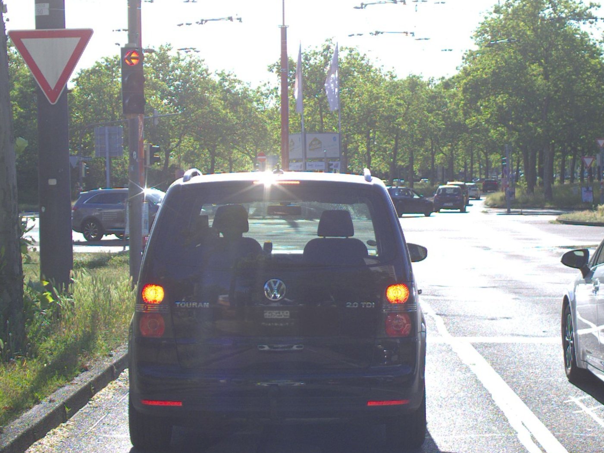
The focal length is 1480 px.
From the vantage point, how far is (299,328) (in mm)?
8020

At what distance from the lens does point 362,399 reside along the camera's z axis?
785 centimetres

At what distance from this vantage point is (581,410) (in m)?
10.4

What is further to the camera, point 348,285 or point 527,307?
point 527,307

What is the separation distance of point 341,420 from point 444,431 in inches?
69.0

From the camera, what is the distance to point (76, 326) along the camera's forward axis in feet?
44.8

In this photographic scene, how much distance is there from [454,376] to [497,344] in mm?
2537

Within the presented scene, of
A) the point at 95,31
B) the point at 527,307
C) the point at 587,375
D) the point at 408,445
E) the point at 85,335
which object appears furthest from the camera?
the point at 527,307

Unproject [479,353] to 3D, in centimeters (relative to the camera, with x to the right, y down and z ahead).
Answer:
(166, 118, 1381)

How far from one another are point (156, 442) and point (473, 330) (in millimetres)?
8237

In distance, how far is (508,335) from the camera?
15.6 m

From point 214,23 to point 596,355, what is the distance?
23046 millimetres

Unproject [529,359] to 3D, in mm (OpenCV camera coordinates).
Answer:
(2070, 1201, 13415)

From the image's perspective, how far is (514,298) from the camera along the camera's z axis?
2116cm

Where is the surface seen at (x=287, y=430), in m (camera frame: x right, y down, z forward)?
(-0.08, 1.15, 8.40)

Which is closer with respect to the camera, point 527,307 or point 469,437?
point 469,437

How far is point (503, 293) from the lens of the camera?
2217 centimetres

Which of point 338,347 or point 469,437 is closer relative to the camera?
point 338,347

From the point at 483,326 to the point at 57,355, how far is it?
606 centimetres

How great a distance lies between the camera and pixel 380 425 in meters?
8.20

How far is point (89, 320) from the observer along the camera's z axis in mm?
13815

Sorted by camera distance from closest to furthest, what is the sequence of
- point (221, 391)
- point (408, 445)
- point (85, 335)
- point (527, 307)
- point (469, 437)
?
1. point (221, 391)
2. point (408, 445)
3. point (469, 437)
4. point (85, 335)
5. point (527, 307)

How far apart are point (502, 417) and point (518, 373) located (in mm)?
2373
